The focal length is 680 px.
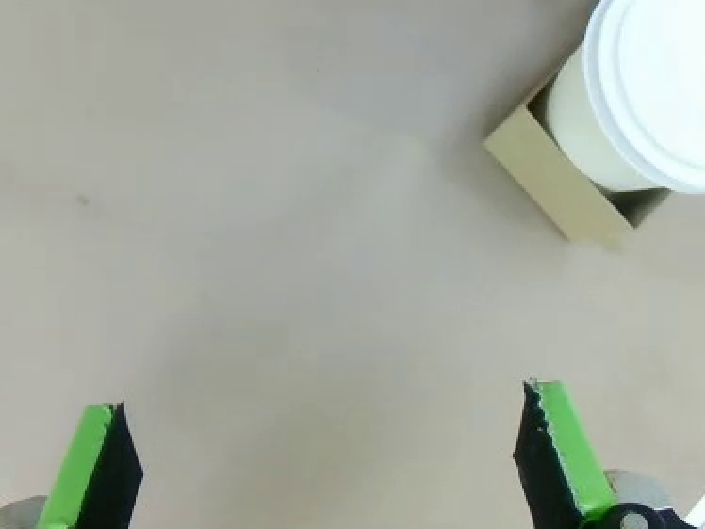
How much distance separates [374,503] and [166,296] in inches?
6.93

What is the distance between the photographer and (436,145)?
39.7cm

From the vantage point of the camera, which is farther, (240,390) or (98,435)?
(240,390)

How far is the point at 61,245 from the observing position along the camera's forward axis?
0.383 meters

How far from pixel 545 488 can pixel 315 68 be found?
0.322 meters

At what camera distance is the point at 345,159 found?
39.3cm

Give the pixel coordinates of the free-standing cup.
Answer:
(666, 81)

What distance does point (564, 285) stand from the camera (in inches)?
15.89

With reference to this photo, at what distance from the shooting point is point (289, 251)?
15.45 inches

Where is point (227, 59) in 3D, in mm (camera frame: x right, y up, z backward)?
(-74, 121, -387)

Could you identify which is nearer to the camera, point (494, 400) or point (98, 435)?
point (98, 435)

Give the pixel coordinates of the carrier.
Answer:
(600, 194)

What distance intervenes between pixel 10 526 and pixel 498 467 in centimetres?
35.0

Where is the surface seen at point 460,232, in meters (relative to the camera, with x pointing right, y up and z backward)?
(0.064, 0.019, -0.399)

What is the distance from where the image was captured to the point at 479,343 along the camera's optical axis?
401 mm

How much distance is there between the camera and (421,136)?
396mm

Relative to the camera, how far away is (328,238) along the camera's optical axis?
394 millimetres

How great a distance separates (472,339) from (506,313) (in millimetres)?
26
